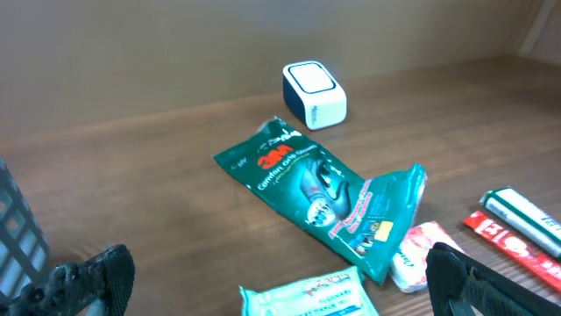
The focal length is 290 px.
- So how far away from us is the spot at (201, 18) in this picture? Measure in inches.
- 21.1 inches
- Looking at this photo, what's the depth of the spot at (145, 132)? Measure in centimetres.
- 54.3 centimetres
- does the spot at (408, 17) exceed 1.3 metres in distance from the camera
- nope
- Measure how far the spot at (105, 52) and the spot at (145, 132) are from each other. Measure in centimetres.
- 15.9 centimetres
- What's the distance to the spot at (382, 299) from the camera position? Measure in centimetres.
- 27.2 centimetres
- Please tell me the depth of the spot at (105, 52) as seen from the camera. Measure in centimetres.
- 51.5 centimetres
